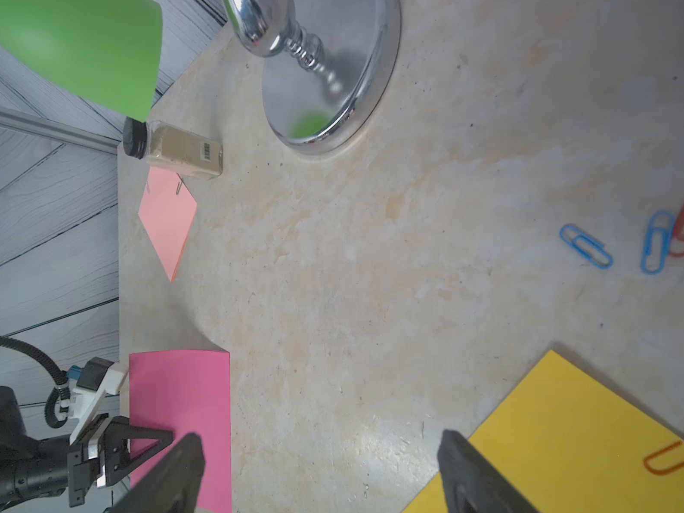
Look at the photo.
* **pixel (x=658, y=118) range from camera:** 15.1 cm
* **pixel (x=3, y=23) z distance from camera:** 16.6 cm
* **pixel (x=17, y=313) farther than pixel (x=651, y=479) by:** 39.9 cm
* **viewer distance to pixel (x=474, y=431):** 18.9 cm
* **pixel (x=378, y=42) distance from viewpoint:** 22.0 cm
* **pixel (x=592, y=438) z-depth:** 15.5 cm
